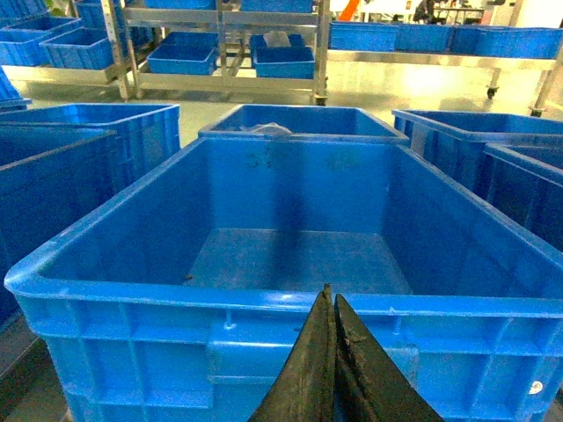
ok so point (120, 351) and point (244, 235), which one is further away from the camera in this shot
point (244, 235)

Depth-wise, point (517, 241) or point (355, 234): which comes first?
Point (517, 241) is nearer.

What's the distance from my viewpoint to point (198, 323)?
The camera is 17.6 centimeters from point (198, 323).

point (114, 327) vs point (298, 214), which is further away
That's point (298, 214).

